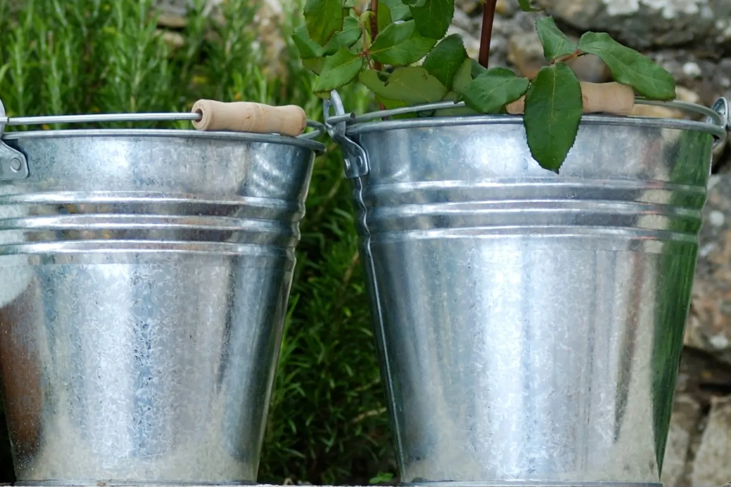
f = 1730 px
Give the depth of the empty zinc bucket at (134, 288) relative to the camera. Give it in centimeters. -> 119.4
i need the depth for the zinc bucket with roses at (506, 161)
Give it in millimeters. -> 1191
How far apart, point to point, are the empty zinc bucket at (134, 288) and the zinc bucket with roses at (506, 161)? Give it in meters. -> 0.271
